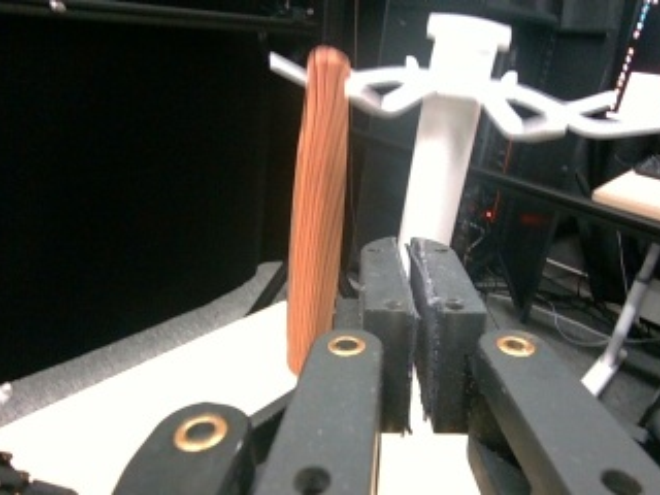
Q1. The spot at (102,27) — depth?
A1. I'd estimate 109.8 centimetres.

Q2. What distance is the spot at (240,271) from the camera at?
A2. That's 172.6 centimetres.

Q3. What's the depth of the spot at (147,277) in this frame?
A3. Close to 145.6 centimetres.

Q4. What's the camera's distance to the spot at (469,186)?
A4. About 196.5 centimetres from the camera.

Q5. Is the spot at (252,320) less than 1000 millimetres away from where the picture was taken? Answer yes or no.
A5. yes

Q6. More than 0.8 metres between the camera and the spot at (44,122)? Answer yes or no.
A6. yes

